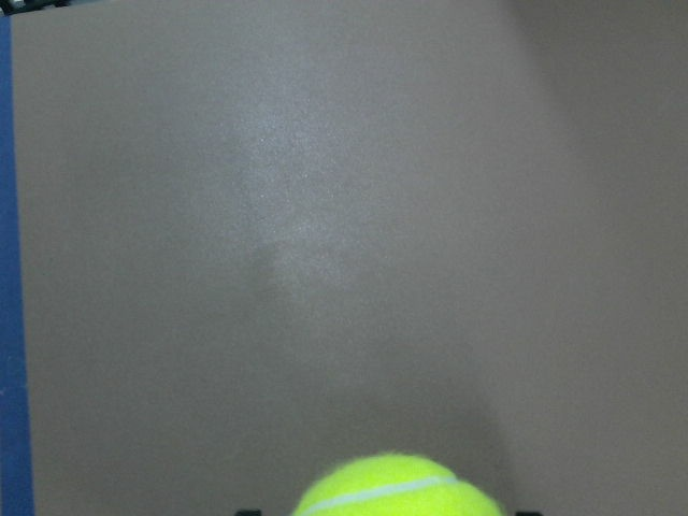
Operator: So how far away from us is pixel x=118, y=184 in this picture, in centimetres? Return JSON.
Robot: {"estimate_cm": 20.4}
Operator: With pixel x=555, y=313 as zero, what's the depth of pixel x=296, y=41, in centimetres? Return JSON.
Robot: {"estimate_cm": 3.7}
Operator: the camera and pixel x=198, y=31 less than 10 centimetres apart? Return JSON.
Robot: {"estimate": false}
Operator: is the camera less than 8 centimetres away from pixel x=568, y=380
Return JSON.
Robot: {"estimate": false}
